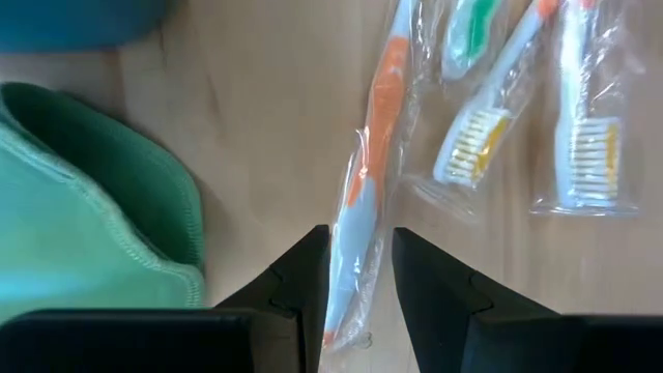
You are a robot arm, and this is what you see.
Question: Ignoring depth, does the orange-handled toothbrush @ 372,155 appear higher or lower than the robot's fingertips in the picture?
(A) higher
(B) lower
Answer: A

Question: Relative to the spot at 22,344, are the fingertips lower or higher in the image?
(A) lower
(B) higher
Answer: B

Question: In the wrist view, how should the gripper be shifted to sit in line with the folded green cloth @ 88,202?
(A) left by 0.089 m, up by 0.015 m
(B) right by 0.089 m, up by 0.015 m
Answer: A

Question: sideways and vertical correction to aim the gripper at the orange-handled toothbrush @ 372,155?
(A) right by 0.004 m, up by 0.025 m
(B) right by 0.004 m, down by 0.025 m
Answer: A

